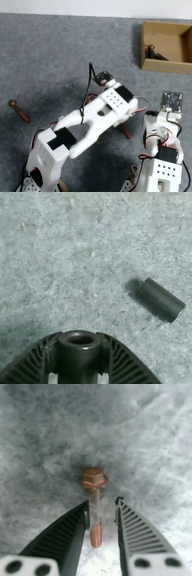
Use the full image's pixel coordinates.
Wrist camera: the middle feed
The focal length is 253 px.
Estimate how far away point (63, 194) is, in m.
0.229
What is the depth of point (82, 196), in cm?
22.9
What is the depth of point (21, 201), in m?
0.223
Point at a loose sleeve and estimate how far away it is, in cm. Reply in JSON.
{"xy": [163, 300], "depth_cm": 17.9}
